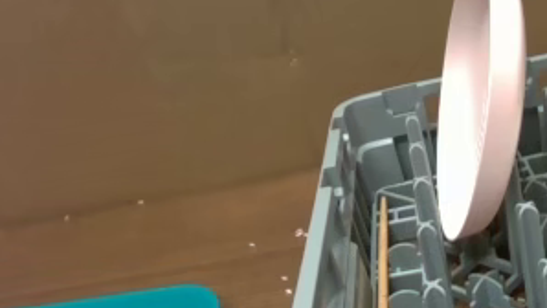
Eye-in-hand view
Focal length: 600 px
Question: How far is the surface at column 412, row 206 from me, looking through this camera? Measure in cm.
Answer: Approx. 46.8 cm

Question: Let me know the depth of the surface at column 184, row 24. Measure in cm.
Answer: Approx. 61.8 cm

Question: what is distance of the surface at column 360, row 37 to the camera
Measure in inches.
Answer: Approx. 22.8 in

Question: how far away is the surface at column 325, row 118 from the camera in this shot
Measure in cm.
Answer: Approx. 62.5 cm

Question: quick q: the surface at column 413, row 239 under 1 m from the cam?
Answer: Yes

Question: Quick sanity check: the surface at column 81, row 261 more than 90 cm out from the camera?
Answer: No

